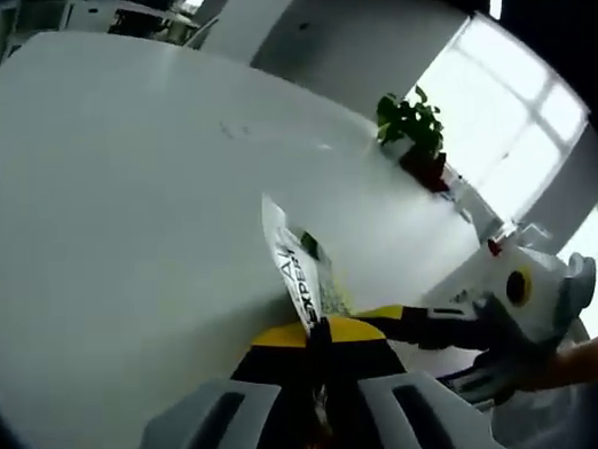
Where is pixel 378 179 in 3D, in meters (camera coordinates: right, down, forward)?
(0.208, -0.117, 0.605)

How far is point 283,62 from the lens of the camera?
9.180ft

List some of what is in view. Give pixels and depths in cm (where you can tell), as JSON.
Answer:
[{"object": "bench", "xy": [110, 183], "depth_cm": 15.8}, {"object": "packet", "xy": [299, 269]}]

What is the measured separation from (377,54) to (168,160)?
2.873m

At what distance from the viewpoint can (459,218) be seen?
3.432 feet

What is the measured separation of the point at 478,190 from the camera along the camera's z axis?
1.974 m

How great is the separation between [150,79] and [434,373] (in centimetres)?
60.6

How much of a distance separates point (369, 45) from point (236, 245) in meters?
2.996

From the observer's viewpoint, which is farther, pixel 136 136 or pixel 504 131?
pixel 504 131

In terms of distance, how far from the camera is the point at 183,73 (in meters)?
0.415

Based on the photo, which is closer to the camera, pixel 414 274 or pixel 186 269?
pixel 186 269

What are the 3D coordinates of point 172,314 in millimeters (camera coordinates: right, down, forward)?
(-78, 57, 129)

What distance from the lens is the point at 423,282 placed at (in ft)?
1.111

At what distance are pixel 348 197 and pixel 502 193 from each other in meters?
2.446

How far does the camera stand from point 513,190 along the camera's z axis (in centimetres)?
172.7

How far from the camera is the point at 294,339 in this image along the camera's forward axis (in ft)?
0.281

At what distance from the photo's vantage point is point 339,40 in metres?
2.327

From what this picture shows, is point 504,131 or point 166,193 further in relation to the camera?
point 504,131
